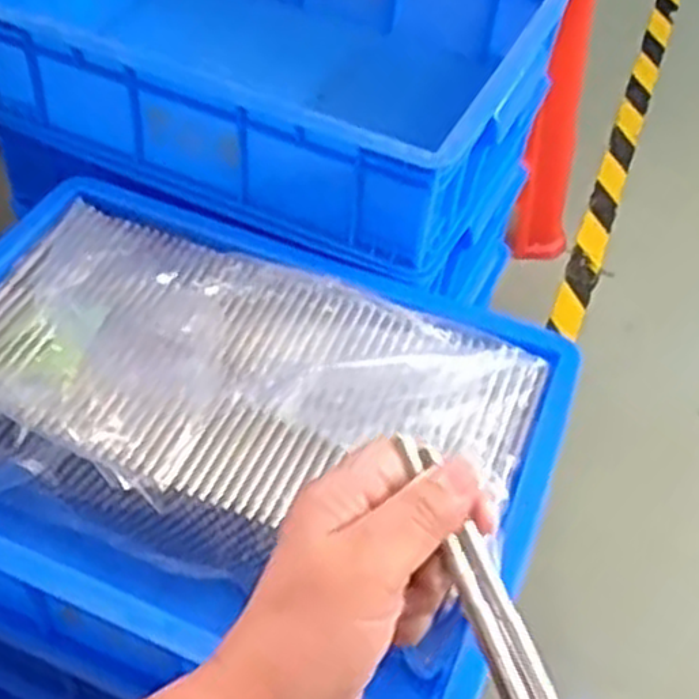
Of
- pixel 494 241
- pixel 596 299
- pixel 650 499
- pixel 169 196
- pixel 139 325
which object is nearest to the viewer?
pixel 139 325

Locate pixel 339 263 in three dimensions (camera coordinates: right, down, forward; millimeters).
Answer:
(-8, -65, 717)

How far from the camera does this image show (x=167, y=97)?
696 millimetres

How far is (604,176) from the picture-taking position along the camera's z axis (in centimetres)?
142.4

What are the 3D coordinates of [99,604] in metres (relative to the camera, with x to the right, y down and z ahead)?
(-0.149, 0.152, 0.570)

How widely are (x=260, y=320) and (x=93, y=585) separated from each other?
0.669 ft

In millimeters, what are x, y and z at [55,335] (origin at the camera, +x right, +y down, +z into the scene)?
(-195, -9, 624)

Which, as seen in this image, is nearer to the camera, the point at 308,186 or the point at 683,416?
the point at 308,186

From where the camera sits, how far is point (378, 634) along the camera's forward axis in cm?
33.7

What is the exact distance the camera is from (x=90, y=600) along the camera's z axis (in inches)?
22.48

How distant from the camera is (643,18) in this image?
1653 mm

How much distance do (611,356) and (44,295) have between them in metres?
0.763

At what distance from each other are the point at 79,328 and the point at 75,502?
11.4 cm

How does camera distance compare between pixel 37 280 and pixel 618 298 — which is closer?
pixel 37 280

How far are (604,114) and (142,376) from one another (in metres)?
1.086

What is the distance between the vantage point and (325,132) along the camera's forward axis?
2.087ft

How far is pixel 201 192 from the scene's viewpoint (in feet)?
2.441

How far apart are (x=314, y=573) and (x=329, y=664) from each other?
0.031 metres

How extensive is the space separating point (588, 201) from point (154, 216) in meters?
0.811

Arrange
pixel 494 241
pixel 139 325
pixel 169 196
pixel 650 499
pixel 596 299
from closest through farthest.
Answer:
1. pixel 139 325
2. pixel 169 196
3. pixel 494 241
4. pixel 650 499
5. pixel 596 299

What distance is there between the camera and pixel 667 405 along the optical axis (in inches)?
45.26

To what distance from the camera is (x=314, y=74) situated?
0.871m
